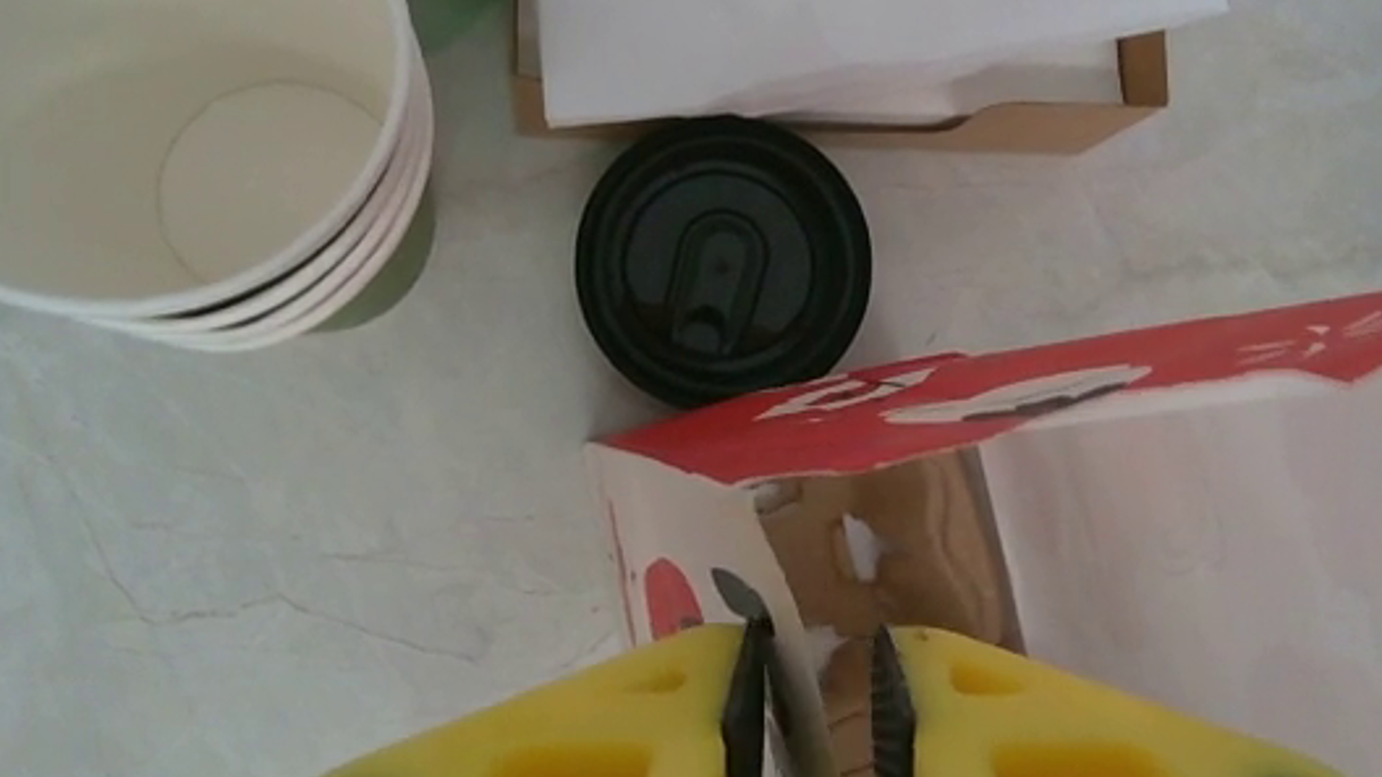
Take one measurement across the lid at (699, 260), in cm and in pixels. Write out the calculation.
Actual span: about 9.0 cm
Edge pixels: (579, 289), (864, 222)
Span in pixels = sqrt((864 - 579)^2 + (289 - 222)^2) = 293 px
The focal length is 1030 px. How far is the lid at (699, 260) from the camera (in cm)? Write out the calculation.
Depth = focal length * actual span / span in pixels = 1030 * 9.0 / 293 = 31.6 cm
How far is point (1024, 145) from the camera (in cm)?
36.8
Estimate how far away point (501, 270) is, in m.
0.33
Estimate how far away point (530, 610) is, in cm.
31.8
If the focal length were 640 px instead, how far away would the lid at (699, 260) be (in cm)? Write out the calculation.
Depth = focal length * actual span / span in pixels = 640 * 9.0 / 293 = 19.7 cm
